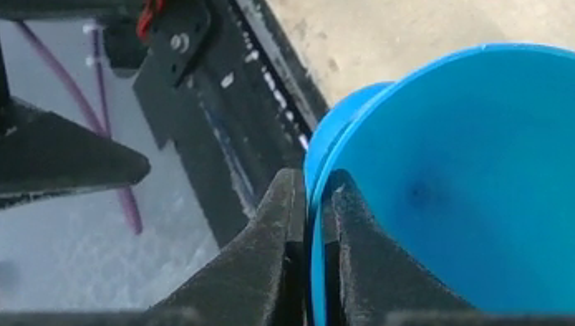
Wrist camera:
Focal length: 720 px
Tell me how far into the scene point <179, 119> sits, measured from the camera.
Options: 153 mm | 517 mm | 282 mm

517 mm

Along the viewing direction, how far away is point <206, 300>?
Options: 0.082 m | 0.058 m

0.082 m

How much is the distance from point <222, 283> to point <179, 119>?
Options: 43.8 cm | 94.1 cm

43.8 cm

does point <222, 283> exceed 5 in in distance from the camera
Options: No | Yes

No

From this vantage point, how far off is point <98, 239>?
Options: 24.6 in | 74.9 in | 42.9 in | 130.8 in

24.6 in

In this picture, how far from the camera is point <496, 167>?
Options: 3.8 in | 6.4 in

6.4 in

